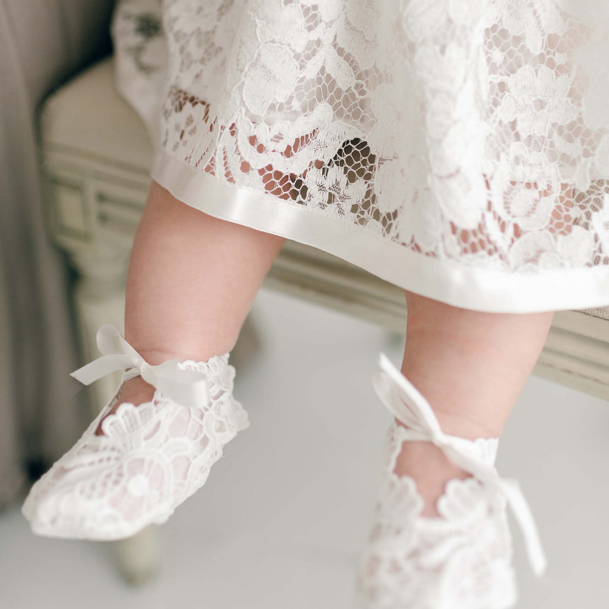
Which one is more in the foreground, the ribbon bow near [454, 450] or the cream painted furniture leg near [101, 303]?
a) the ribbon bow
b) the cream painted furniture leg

a)

